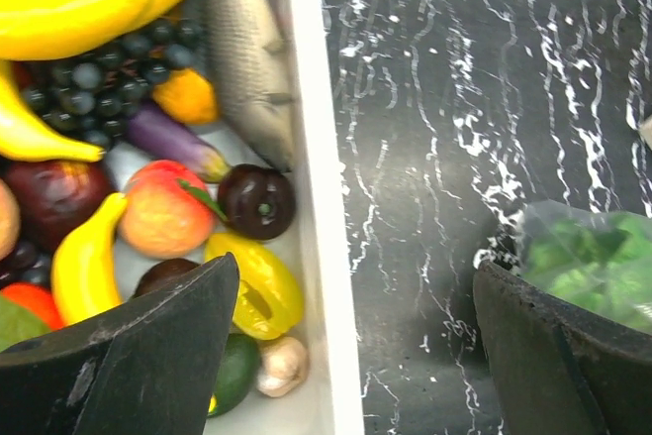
between the banana at pixel x=85, y=293 and the purple eggplant at pixel x=158, y=135 which is further from camera Answer: The purple eggplant.
is the peach at pixel x=167, y=223 thinner than 10 cm across Answer: Yes.
distance camera the peach at pixel x=167, y=223
(Unit: centimeters) Answer: About 30.2 cm.
